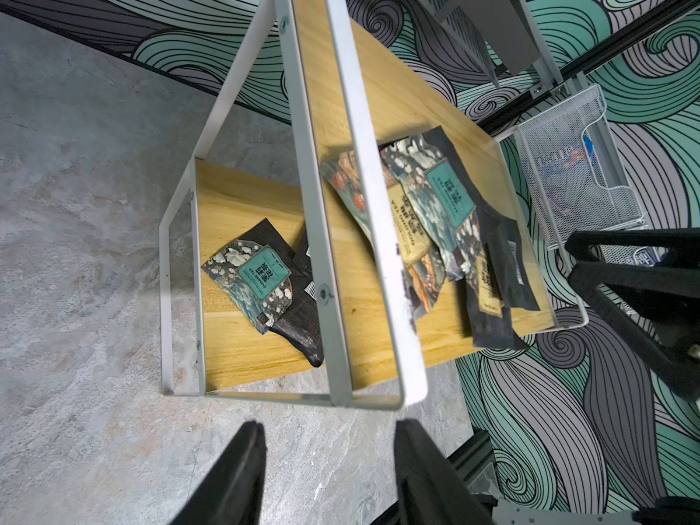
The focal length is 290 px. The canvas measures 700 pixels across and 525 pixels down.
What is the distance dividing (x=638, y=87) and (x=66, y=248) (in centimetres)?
99.2

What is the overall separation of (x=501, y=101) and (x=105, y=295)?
891mm

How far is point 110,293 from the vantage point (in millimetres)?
323

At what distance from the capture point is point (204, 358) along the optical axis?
0.746ft

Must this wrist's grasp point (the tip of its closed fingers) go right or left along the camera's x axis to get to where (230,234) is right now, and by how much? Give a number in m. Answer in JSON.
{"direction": "left", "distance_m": 0.108}

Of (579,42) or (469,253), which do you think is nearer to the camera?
(469,253)

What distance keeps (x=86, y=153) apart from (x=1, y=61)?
118 millimetres

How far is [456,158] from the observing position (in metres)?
0.23

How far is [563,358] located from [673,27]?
0.64 metres

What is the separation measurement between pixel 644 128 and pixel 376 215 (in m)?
0.80

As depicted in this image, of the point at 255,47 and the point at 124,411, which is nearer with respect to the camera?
the point at 255,47

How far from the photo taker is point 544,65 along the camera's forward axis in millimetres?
646

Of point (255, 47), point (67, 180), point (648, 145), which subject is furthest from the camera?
point (648, 145)

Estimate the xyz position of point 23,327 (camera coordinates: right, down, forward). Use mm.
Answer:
(-323, 59, 267)

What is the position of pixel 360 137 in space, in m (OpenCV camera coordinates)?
(0.003, -0.042, 0.108)

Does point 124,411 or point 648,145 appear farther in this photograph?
point 648,145

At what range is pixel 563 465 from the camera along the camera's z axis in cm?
70.1

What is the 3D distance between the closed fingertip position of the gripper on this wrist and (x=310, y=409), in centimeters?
40.2

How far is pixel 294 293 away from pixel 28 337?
0.869ft

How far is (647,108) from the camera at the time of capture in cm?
62.0

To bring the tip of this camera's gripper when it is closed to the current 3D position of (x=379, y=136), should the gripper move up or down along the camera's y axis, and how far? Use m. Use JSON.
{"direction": "up", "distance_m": 0.121}

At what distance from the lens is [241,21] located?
439 millimetres

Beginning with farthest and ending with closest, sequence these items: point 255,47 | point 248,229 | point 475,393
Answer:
point 475,393, point 248,229, point 255,47

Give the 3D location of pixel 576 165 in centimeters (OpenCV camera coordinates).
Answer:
(46.5, -18.8, 64.5)

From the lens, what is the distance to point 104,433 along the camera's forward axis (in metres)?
0.29

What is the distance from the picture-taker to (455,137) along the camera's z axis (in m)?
0.26

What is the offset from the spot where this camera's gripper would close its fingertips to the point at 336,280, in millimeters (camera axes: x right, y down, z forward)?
(1, -45, 20)
